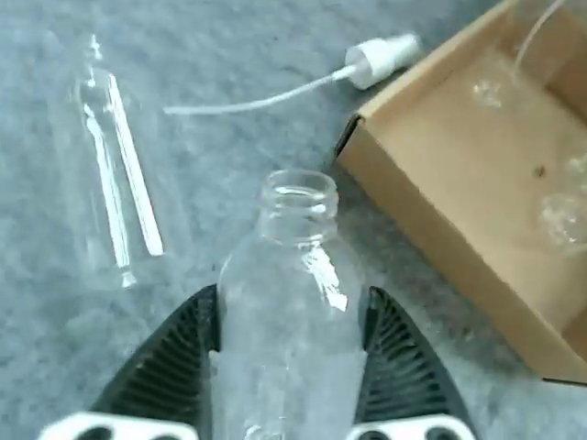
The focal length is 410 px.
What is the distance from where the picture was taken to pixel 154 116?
0.661ft

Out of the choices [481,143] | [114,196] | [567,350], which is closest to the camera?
[567,350]

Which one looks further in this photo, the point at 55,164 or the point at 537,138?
the point at 537,138

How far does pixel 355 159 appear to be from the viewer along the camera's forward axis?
197mm

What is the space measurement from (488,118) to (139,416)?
9.25 inches

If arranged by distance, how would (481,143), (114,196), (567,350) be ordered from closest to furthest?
(567,350), (114,196), (481,143)

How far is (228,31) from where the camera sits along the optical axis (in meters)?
0.226

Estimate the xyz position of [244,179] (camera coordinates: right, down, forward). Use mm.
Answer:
(-29, -20, 201)

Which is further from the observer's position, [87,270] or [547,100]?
[547,100]

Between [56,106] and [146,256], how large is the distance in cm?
8.4

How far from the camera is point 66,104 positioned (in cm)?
19.5

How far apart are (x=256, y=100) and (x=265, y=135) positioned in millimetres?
21

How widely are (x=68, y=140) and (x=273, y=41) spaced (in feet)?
0.385

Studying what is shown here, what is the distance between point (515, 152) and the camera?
0.238m

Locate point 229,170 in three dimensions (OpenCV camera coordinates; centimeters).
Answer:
(-3.6, -2.4, 20.0)

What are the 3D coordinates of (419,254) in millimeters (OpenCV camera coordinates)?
(57, 17, 207)

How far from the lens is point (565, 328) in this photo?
0.208m

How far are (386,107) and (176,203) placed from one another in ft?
0.346

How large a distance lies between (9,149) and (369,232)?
168mm

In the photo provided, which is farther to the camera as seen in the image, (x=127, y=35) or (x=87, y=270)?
(x=127, y=35)

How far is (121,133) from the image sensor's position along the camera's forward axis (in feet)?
0.641

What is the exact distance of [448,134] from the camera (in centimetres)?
23.3

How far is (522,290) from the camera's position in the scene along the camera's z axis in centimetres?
21.1
